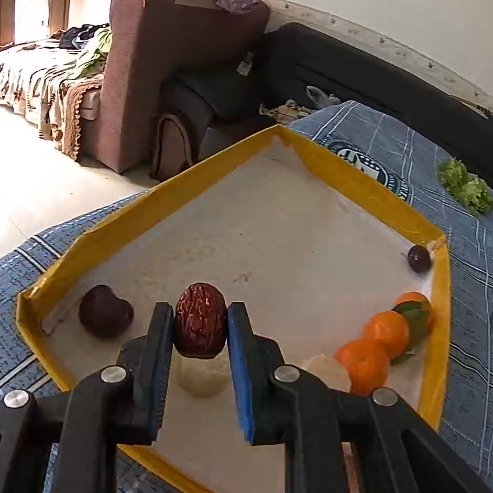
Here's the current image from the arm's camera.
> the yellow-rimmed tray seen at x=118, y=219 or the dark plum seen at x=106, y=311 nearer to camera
The dark plum.
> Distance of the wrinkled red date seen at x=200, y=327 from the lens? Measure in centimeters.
10.5 centimeters.
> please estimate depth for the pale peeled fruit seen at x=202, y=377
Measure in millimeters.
141 millimeters.
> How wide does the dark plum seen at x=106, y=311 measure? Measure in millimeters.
29 millimeters.
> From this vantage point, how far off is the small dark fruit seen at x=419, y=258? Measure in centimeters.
26.6 centimeters.
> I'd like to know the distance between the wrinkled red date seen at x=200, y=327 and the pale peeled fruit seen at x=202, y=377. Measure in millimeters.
52 millimeters.
